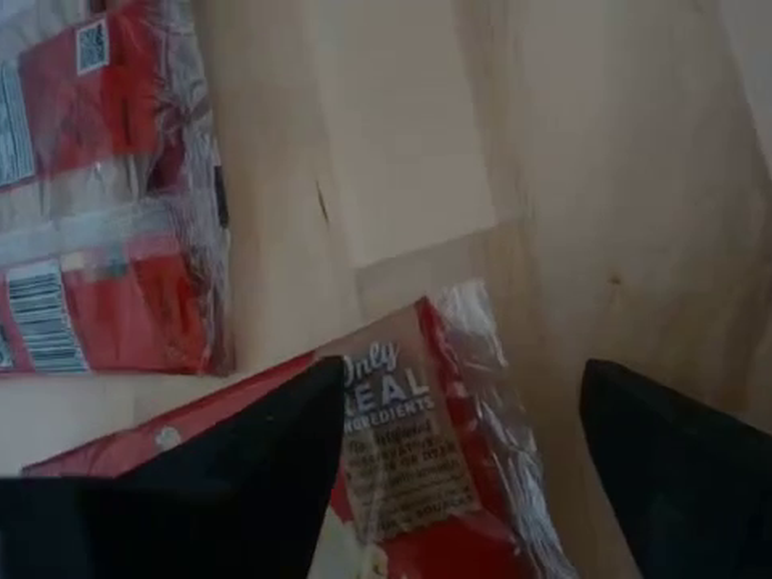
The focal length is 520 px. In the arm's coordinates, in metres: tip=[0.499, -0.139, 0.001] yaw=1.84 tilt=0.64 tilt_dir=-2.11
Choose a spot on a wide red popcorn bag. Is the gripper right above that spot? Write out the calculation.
Wide red popcorn bag: at (438, 515)
Spot straight below the gripper: (473, 385)
Error right in the picture ~ -0.005 m
Error up in the picture ~ -0.026 m
Picture right, in the arm's axes = (cos(yaw), sin(yaw)) = (cos(1.84), sin(1.84)) = (-0.266, 0.964)
Picture up, in the arm's axes = (-sin(yaw), cos(yaw)) = (-0.964, -0.266)
Move = error right * picture right + error up * picture up = -0.005 * (-0.266, 0.964) + (-0.026) * (-0.964, -0.266) = (0.026, 0.002) m
New position = tip + move = (0.499, -0.139) + (0.026, 0.002) = (0.525, -0.137) m
Distance to move = sqrt(0.026**2 + 0.002**2) = 0.026 m
Lined up (within 0.02 m)? 0.026 >= 0.02, so no
